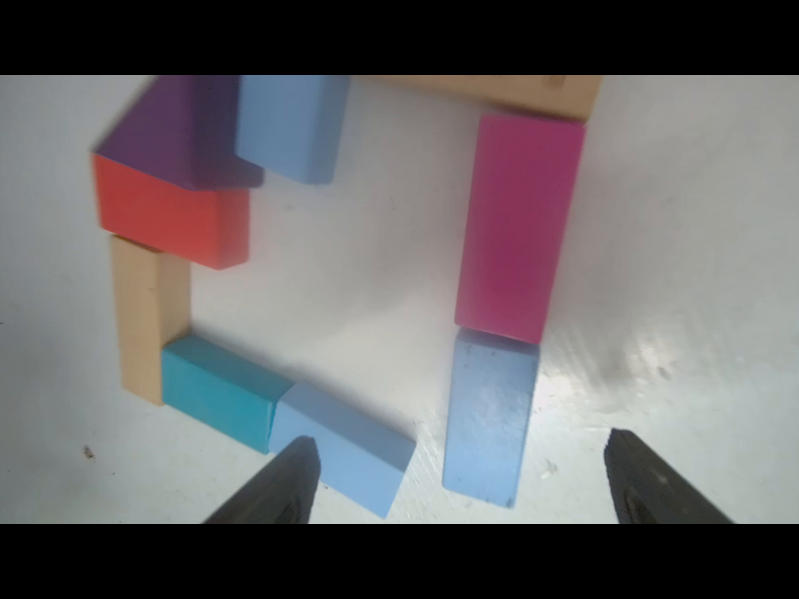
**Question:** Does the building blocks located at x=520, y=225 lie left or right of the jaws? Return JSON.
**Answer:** {"result": "right"}

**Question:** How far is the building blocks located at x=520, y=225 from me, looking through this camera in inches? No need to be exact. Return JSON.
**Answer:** {"result_in": 3}

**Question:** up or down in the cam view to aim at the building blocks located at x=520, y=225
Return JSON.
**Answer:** {"result": "up"}

